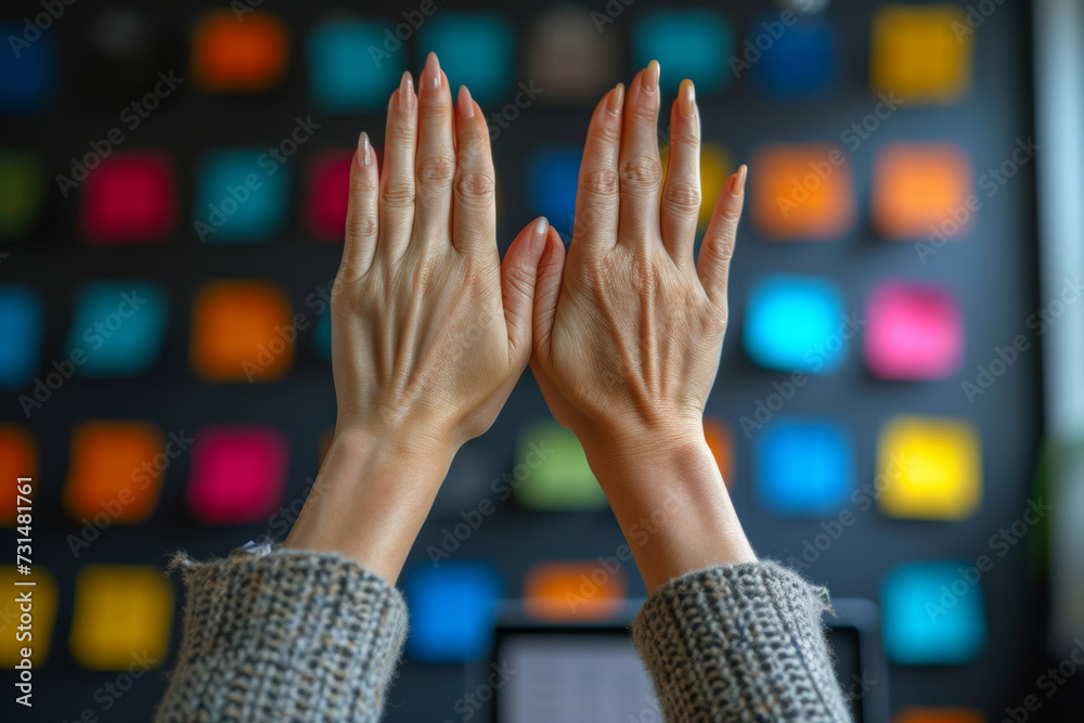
Q1. What depth would a depth sensor at the camera report for the pink square at (913, 332)? Tell me briefly.
A1. The range from the camera to the pink square at (913, 332) is 70.7 centimetres.

Q2. Tell me the width of the blue square at (933, 612) in the real world. Tell me briefly.
A2. To grasp the blue square at (933, 612), the gripper must open about 8.9 centimetres.

Q3. gripper aperture needed for the orange square at (114, 472)? Tell me briefly.
A3. To grasp the orange square at (114, 472), the gripper must open about 7.9 centimetres.

